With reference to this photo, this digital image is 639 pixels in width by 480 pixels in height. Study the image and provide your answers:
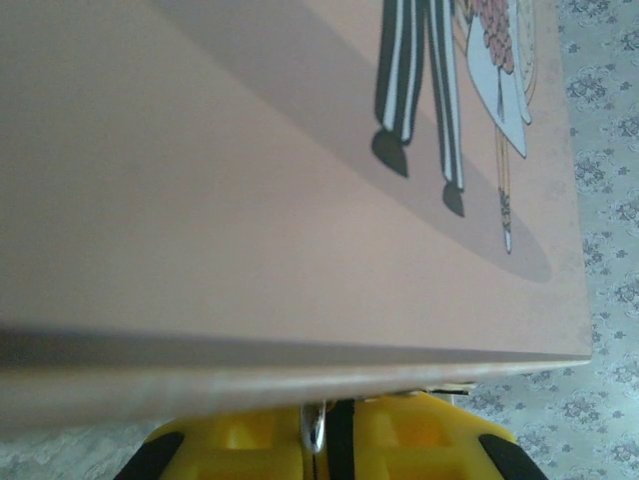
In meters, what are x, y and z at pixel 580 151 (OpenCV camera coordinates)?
(0.361, -0.121, 0.530)

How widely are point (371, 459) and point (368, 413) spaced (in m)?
0.013

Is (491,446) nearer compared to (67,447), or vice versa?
(491,446)

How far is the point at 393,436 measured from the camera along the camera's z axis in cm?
6.7

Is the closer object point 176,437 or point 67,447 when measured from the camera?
point 176,437

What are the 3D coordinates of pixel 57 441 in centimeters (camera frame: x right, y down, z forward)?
(-9.0, 7.0, 13.4)

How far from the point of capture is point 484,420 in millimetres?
65

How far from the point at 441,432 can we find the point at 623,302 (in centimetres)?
60.9

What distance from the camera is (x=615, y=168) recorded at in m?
0.520

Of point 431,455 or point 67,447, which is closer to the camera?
point 431,455

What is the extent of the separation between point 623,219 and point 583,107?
16.0 centimetres

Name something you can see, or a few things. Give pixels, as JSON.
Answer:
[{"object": "box lid", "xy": [251, 200]}]

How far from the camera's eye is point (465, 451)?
0.057m

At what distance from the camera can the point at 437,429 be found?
6.3 centimetres

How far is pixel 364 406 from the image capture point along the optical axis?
2.76 inches

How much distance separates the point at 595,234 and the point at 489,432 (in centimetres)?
58.9

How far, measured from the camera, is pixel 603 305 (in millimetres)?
531

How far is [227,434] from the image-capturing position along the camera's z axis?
63mm
